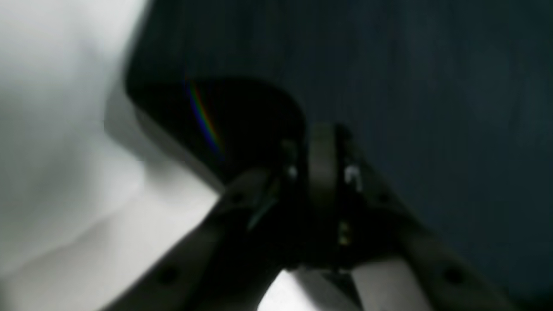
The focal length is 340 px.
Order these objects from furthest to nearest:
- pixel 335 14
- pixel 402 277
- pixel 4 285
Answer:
pixel 335 14
pixel 4 285
pixel 402 277

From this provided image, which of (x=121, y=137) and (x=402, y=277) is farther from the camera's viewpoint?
(x=121, y=137)

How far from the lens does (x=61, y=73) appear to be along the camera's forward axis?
0.152 metres

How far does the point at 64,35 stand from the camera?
0.154 metres

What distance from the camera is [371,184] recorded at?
88 millimetres

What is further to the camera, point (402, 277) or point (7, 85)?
point (7, 85)

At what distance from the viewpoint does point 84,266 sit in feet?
0.492

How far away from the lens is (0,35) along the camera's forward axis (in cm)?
14.7

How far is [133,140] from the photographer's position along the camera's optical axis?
0.520 ft

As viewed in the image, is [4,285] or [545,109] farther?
[545,109]

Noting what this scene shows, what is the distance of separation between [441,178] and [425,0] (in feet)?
0.390

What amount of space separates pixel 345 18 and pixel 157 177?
135mm

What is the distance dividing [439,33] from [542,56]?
0.334 feet

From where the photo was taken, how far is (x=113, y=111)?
6.18 inches

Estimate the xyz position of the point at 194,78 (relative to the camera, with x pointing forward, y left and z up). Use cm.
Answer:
(16.8, 3.8, 3.6)

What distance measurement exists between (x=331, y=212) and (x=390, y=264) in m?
0.027

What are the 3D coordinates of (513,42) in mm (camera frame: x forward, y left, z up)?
(238, -178, 84)

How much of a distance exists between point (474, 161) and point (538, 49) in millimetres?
128

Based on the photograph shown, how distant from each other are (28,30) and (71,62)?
0.019 m

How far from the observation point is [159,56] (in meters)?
0.165

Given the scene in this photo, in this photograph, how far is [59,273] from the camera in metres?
0.147

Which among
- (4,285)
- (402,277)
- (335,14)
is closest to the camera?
(402,277)

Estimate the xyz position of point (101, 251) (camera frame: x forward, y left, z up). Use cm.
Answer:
(15.2, 7.2, -4.0)
